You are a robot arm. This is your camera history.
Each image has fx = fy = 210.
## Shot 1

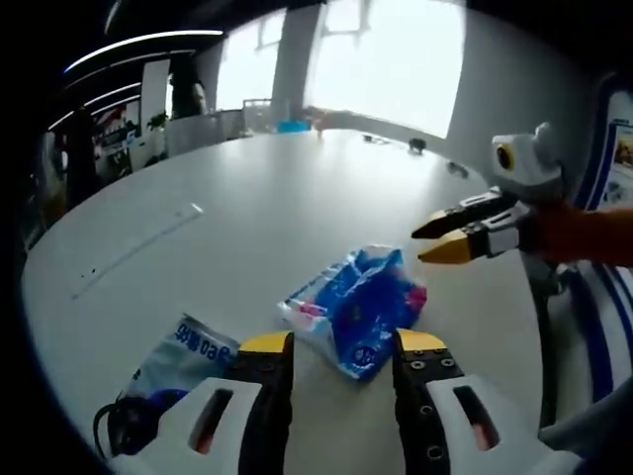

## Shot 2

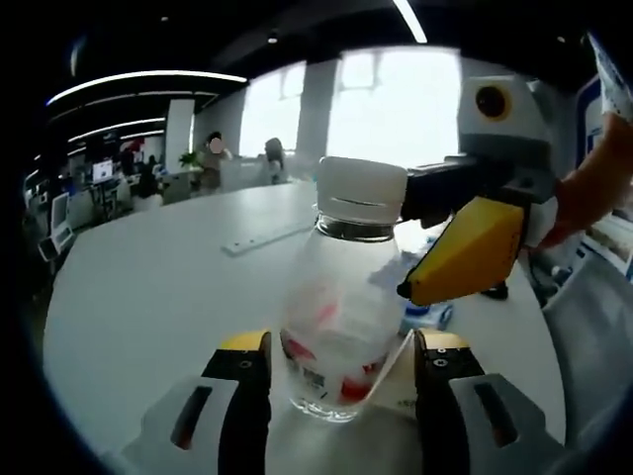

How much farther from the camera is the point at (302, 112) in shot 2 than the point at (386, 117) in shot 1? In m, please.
0.95
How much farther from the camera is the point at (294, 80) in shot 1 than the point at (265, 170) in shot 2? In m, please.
0.40
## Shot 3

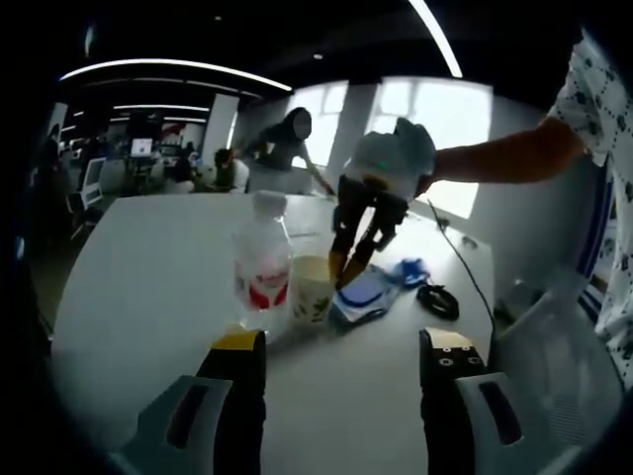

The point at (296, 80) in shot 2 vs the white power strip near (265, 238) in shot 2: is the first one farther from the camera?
Yes
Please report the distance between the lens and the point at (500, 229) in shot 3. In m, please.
1.78
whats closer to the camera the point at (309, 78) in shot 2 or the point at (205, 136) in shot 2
point at (309, 78) in shot 2
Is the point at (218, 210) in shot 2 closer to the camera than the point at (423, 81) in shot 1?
Yes
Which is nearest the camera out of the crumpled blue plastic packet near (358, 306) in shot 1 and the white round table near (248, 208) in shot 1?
crumpled blue plastic packet
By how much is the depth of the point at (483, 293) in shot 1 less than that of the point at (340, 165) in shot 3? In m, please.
2.93
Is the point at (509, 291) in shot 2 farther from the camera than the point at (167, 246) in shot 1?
Yes
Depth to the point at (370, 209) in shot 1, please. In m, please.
0.39
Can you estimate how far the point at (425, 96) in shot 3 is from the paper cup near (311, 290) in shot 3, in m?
3.06
